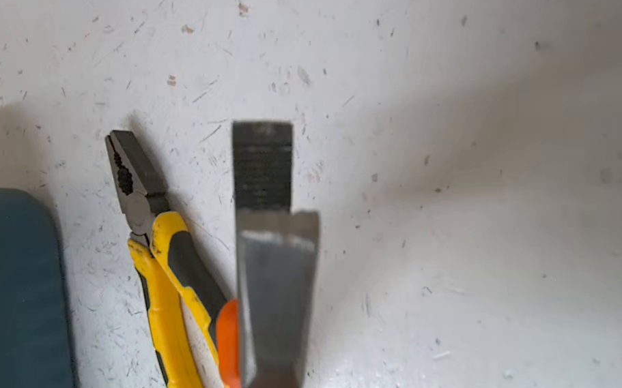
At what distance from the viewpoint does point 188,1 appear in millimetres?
216

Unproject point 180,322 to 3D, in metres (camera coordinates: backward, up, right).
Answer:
(-0.220, -0.060, -0.066)

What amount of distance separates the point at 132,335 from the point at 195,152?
0.359 feet

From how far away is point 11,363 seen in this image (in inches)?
9.56

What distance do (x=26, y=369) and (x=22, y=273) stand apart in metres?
0.053

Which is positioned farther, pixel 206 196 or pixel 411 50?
pixel 206 196

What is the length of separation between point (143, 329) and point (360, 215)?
0.145m

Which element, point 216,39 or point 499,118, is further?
point 216,39

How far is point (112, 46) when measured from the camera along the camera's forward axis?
0.803 ft

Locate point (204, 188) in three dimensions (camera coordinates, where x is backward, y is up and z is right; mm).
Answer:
(-216, 2, -51)

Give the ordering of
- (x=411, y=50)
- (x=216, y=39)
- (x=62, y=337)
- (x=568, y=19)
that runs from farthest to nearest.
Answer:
(x=62, y=337) > (x=216, y=39) > (x=411, y=50) > (x=568, y=19)

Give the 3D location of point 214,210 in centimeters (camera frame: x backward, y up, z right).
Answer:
(-21.4, -0.8, -4.6)

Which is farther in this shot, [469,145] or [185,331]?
[185,331]

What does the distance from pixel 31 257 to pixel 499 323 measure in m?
0.256

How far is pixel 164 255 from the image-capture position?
211 mm

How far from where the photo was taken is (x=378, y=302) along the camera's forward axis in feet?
0.574

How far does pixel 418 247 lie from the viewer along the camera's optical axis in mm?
167

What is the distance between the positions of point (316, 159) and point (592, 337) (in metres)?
0.106

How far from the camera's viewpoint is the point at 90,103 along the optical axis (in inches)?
10.08

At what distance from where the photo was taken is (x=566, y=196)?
146mm

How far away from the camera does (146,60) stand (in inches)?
9.13

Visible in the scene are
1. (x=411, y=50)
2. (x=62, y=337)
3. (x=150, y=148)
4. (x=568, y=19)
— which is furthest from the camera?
(x=62, y=337)

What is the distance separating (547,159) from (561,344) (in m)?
0.054
